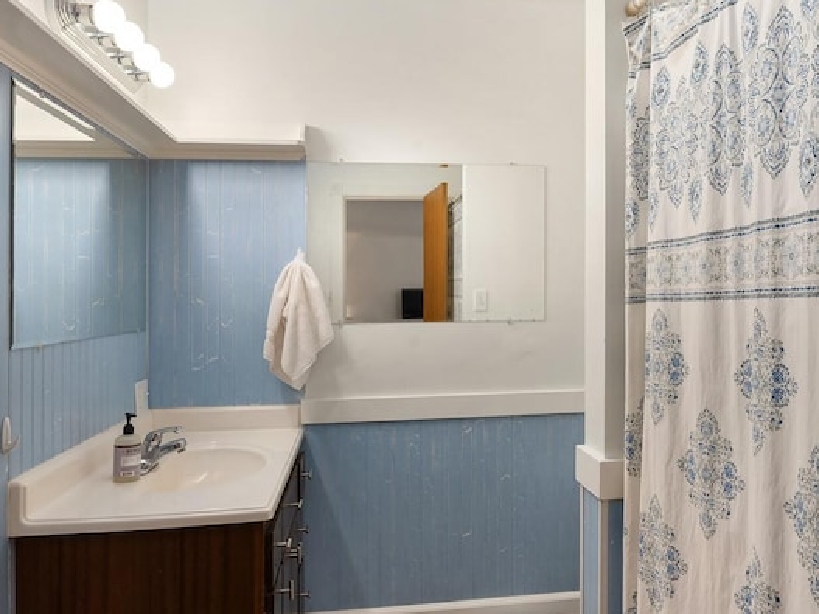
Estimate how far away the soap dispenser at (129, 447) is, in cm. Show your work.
Endpoints: (127, 412), (127, 482)
True size ≈ 20.7 cm
Size in the image = 482 - 412 = 70 px
Focal length ≈ 560 px
Depth = focal length * true size / size in the image = 560 * 20.7 / 70 = 165.6 cm
